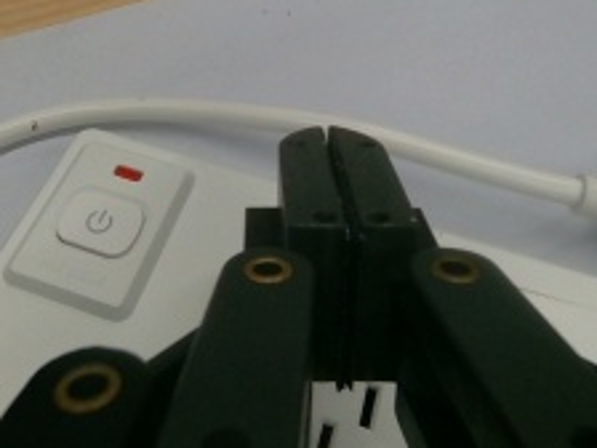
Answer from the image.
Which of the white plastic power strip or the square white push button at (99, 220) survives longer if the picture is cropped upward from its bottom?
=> the square white push button
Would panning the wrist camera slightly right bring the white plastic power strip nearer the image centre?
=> no
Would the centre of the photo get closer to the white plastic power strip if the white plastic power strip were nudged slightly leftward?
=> no
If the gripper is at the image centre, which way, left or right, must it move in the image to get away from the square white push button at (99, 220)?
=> right
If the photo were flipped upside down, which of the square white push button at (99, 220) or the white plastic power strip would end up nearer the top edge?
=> the white plastic power strip
